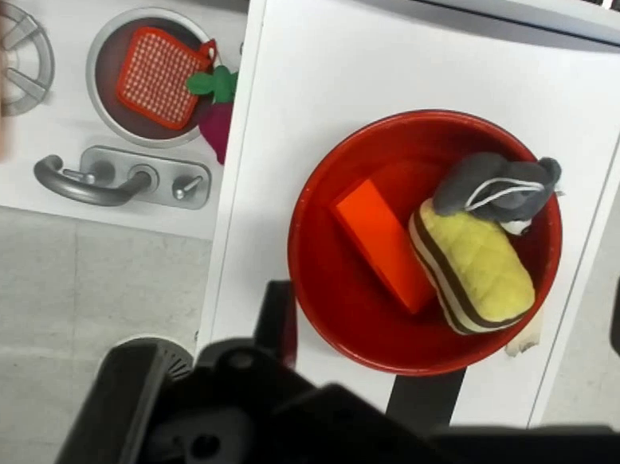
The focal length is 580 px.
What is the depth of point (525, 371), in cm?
43.1
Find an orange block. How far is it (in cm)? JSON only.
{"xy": [381, 243], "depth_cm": 37.1}
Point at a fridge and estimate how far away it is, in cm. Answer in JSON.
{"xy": [321, 56], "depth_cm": 35.7}
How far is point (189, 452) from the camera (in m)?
0.111
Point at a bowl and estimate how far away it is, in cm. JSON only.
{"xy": [353, 303], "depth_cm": 38.9}
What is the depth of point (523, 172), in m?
0.313
